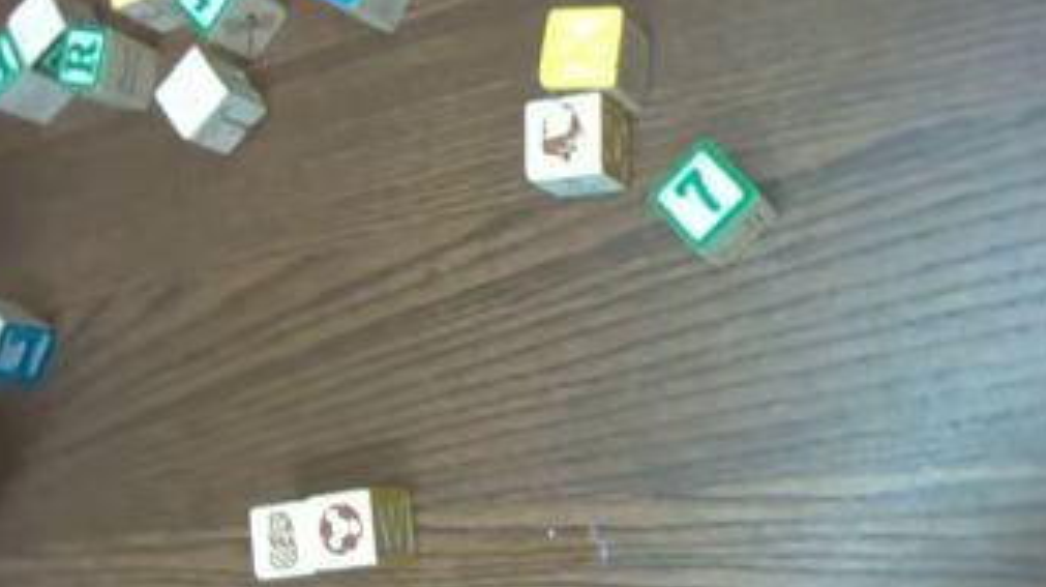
1. Someone wants to drag the green-and-white cube near (x=234, y=10) to the pale wooden cube near (x=572, y=128). Do they drag it right or left in the picture? Format: JSON
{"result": "right"}
2. If the robot picked up the pale wooden cube near (x=572, y=128) and carried it over to the green-and-white cube near (x=234, y=10), would it move up or down in the image? Format: JSON
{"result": "up"}
3. width of the pale wooden cube near (x=572, y=128) less than 0.02 m? Format: JSON
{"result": false}
